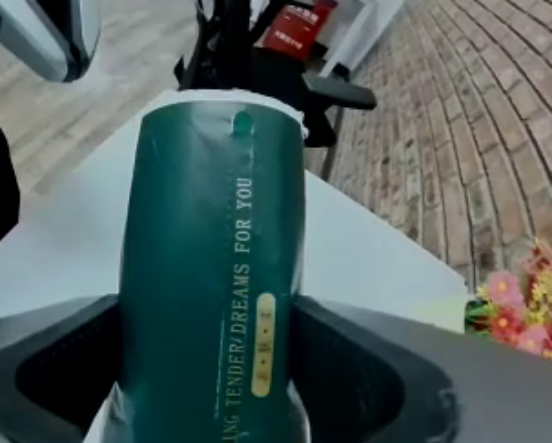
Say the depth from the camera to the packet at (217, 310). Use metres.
Approx. 0.098 metres
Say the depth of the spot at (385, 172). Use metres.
Approx. 0.936 metres
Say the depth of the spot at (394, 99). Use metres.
Approx. 1.112 metres
